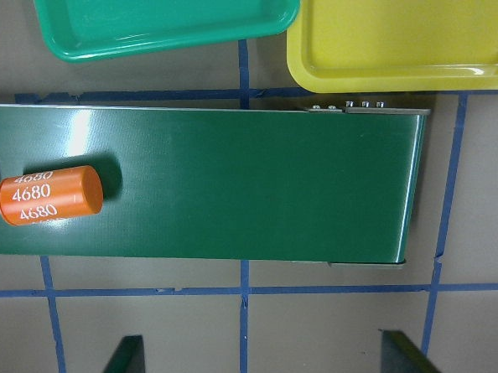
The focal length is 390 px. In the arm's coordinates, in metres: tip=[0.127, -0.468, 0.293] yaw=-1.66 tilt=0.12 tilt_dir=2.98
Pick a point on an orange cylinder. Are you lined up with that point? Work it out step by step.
Orange cylinder: pixel (63, 193)
Where the gripper would land: (245, 207)
Offset right in the image ≈ -0.165 m
Offset up in the image ≈ 0.024 m
Image right, in the arm's axes = (cos(yaw), sin(yaw)) = (cos(-1.66), sin(-1.66)) = (-0.089, -0.996)
Image up, in the arm's axes = (-sin(yaw), cos(yaw)) = (0.996, -0.089)
Move = offset right × image right + offset up × image up = -0.165 × (-0.089, -0.996) + 0.024 × (0.996, -0.089) = (0.039, 0.162) m
Goal = tip + move = (0.127, -0.468) + (0.039, 0.162) = (0.166, -0.306) m
Length of the move = √(0.039² + 0.162²) = 0.167 m
Lined up (within 0.02 m)? 0.167 ≥ 0.02, so no
